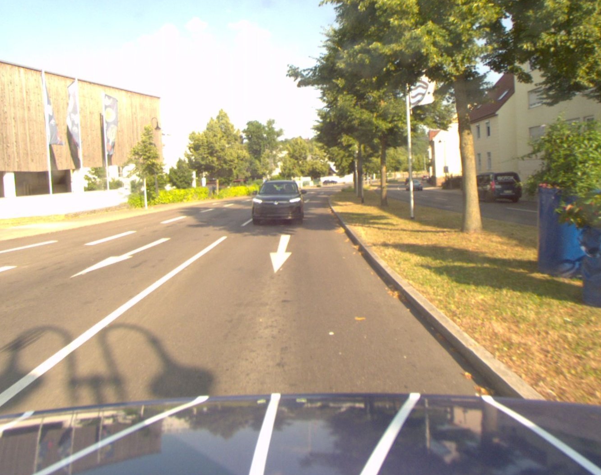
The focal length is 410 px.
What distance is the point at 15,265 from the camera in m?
8.96

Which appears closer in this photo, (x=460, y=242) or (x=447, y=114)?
(x=460, y=242)

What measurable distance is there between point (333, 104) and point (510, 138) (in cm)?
2250

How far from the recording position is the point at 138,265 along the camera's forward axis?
339 inches

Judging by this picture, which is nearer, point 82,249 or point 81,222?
point 82,249

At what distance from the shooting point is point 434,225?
13.5m

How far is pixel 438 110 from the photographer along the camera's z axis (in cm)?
1797

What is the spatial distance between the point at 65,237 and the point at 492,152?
115 feet

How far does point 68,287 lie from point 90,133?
2310cm

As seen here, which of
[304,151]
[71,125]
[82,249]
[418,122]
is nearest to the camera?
[82,249]

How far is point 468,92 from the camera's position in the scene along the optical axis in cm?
1096

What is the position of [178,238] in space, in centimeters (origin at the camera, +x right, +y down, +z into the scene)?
(-387, 0, 1275)

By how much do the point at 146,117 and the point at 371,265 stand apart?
28.9 meters

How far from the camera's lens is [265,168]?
52834 millimetres

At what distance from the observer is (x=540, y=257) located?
18.8ft

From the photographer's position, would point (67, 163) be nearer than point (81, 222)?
No

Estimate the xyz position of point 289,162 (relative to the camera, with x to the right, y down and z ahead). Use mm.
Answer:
(-2297, -13751, 73207)

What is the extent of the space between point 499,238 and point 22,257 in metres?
11.4

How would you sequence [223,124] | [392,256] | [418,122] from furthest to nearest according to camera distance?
[223,124]
[418,122]
[392,256]

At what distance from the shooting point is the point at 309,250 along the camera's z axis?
992cm

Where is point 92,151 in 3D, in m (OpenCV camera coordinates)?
(-14.09, -5.76, 26.33)

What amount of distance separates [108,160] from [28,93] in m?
5.80

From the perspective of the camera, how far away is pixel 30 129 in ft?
73.2
